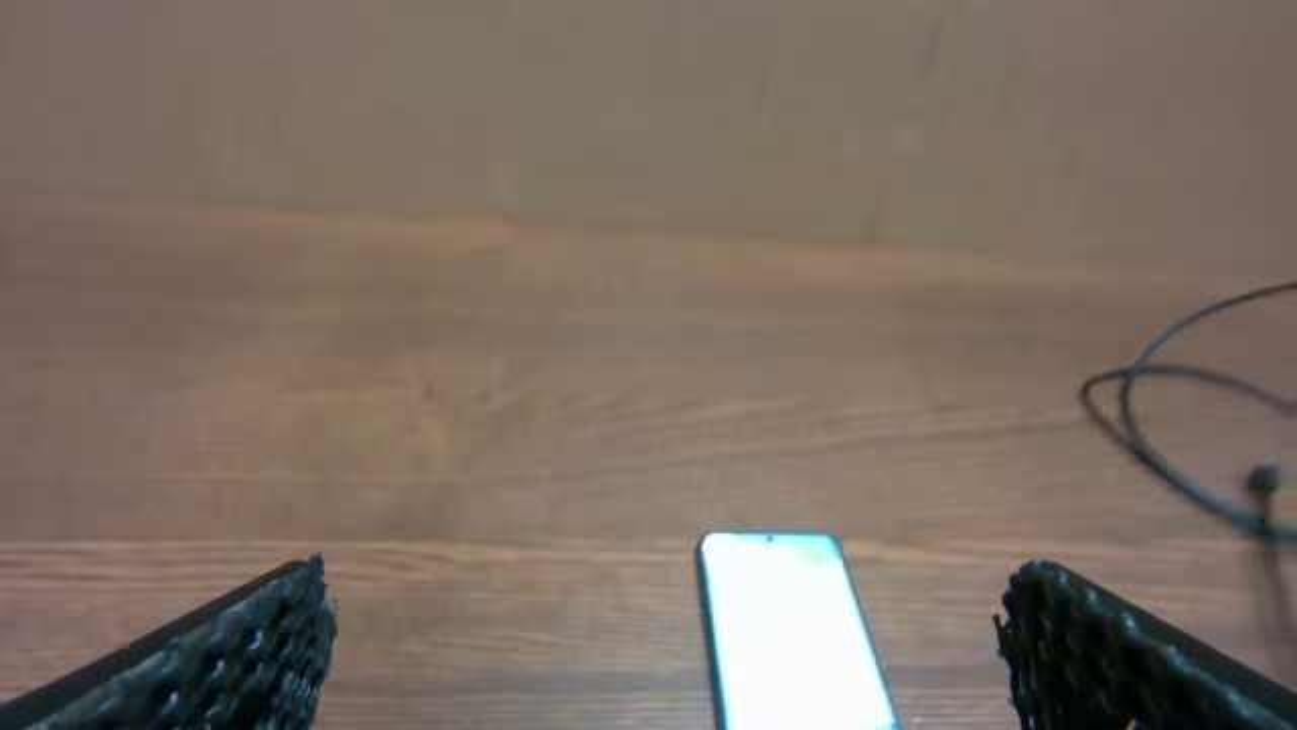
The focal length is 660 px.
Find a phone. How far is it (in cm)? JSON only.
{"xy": [795, 660], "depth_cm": 29.7}
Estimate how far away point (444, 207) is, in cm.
62.2
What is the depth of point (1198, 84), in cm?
61.4
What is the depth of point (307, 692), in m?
0.088
